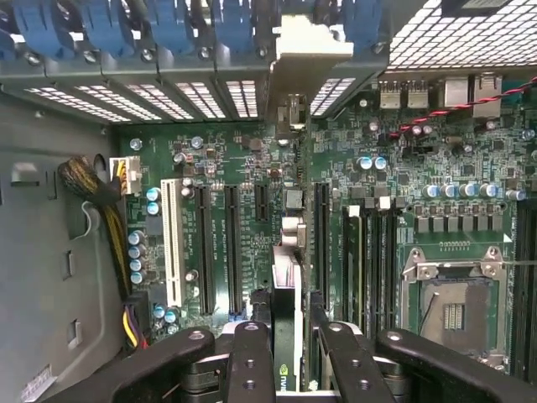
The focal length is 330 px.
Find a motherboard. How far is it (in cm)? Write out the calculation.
Location: (411, 238)
Endpoints: (127, 206), (516, 232)
Size in pixels = √((516 − 127)² + (232 − 206)²) = 390 px
Physical size ≈ 27.5 cm
Distance = focal length × physical size ÷ size in pixels = 330 × 27.5 ÷ 390 = 23.3 cm
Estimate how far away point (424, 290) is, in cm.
23.3
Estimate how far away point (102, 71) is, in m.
0.117
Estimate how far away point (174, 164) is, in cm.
22.6
